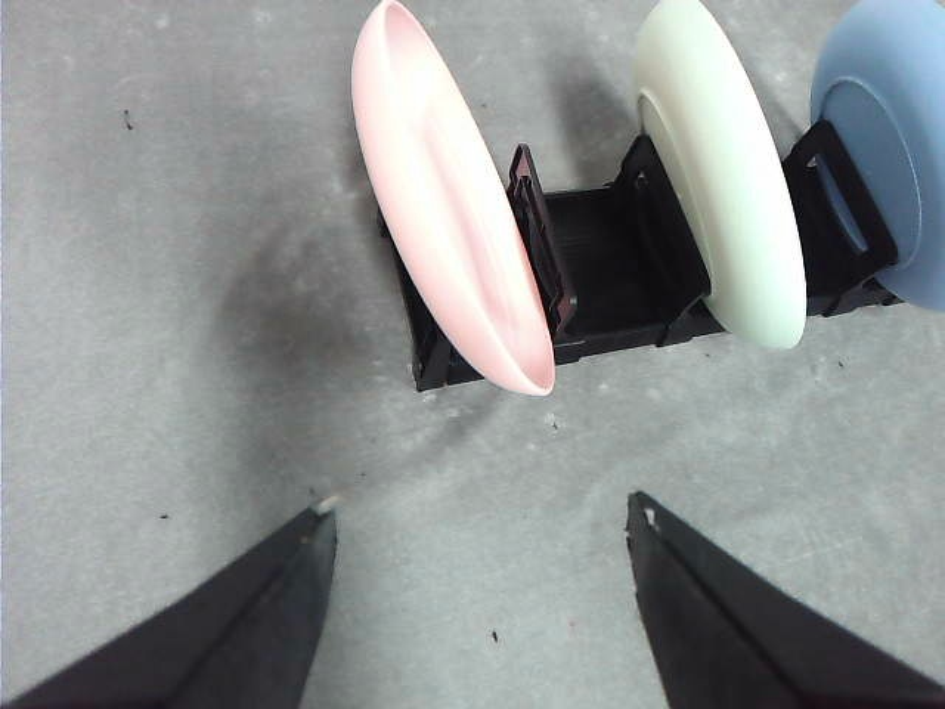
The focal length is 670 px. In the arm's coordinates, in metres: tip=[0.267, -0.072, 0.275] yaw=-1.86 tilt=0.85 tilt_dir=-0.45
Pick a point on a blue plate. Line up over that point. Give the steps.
Blue plate: at (886, 133)
Where the gripper would land: (400, 634)
Gap right in the image ≈ 0.252 m
Gap up in the image ≈ 0.253 m
Image right, in the arm's axes = (cos(yaw), sin(yaw)) = (cos(-1.86), sin(-1.86)) = (-0.285, -0.958)
Image up, in the arm's axes = (-sin(yaw), cos(yaw)) = (0.958, -0.285)
Move = gap right × image right + gap up × image up = 0.252 × (-0.285, -0.958) + 0.253 × (0.958, -0.285) = (0.171, -0.314) m
Goal = tip + move = (0.267, -0.072) + (0.171, -0.314) = (0.438, -0.386) m
Length of the move = √(0.171² + (-0.314)²) = 0.358 m
Already lined up (within 0.02 m)? 0.358 ≥ 0.02, so no
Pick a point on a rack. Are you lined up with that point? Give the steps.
Rack: at (606, 266)
Where the gripper would land: (400, 634)
Gap right in the image ≈ 0.124 m
Gap up in the image ≈ 0.226 m
Image right, in the arm's axes = (cos(yaw), sin(yaw)) = (cos(-1.86), sin(-1.86)) = (-0.285, -0.958)
Image up, in the arm's axes = (-sin(yaw), cos(yaw)) = (0.958, -0.285)
Move = gap right × image right + gap up × image up = 0.124 × (-0.285, -0.958) + 0.226 × (0.958, -0.285) = (0.181, -0.183) m
Goal = tip + move = (0.267, -0.072) + (0.181, -0.183) = (0.448, -0.255) m
Length of the move = √(0.181² + (-0.183)²) = 0.257 m
Lined up (within 0.02 m)? 0.257 ≥ 0.02, so no
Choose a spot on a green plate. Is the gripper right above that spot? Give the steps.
Green plate: at (724, 164)
Where the gripper would land: (400, 634)
Gap right in the image ≈ 0.120 m
Gap up in the image ≈ 0.176 m
Image right, in the arm's axes = (cos(yaw), sin(yaw)) = (cos(-1.86), sin(-1.86)) = (-0.285, -0.958)
Image up, in the arm's axes = (-sin(yaw), cos(yaw)) = (0.958, -0.285)
Move = gap right × image right + gap up × image up = 0.120 × (-0.285, -0.958) + 0.176 × (0.958, -0.285) = (0.134, -0.165) m
Goal = tip + move = (0.267, -0.072) + (0.134, -0.165) = (0.401, -0.237) m
Length of the move = √(0.134² + (-0.165)²) = 0.213 m
Lined up (within 0.02 m)? 0.213 ≥ 0.02, so no
